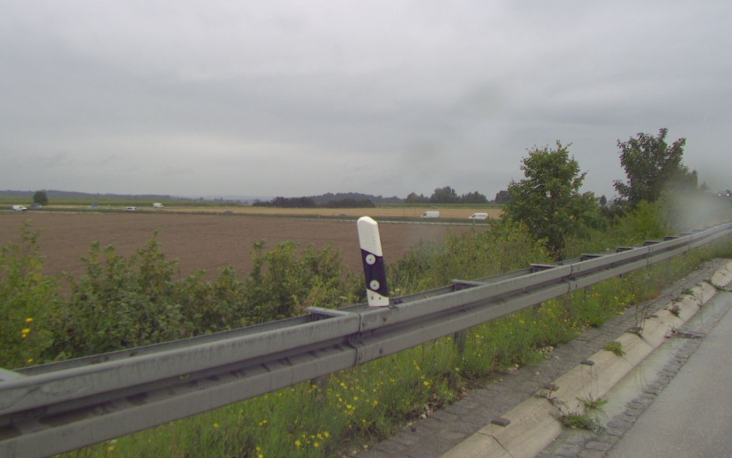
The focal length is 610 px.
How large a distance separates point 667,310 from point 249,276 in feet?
20.4

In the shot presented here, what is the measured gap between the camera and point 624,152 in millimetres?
35894

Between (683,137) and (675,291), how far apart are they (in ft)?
92.6

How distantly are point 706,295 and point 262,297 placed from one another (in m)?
7.02

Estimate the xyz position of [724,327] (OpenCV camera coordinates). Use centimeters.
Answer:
(440, 117, 816)

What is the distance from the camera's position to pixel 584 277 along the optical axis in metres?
7.21

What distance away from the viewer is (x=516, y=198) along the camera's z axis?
2390cm

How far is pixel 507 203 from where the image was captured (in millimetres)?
23901

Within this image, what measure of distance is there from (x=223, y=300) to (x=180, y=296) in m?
0.78

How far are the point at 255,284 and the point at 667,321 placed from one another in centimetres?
614

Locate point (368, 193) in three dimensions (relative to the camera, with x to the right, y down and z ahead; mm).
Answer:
(12, -210, 3809)

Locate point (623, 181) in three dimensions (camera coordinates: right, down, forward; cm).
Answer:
(1388, -248, 3495)

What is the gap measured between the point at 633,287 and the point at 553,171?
47.0ft

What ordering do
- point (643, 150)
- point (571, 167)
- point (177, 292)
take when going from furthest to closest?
point (643, 150), point (571, 167), point (177, 292)

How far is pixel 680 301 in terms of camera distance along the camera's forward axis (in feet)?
30.1

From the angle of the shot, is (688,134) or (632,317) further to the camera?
(688,134)

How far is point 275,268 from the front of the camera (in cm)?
965

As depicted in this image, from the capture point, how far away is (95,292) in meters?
7.98

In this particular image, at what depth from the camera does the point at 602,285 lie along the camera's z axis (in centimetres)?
812

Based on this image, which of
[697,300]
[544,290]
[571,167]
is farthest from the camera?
[571,167]

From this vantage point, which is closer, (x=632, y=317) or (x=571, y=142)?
(x=632, y=317)

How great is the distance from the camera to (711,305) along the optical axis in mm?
10002

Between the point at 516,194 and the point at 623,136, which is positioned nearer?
the point at 516,194
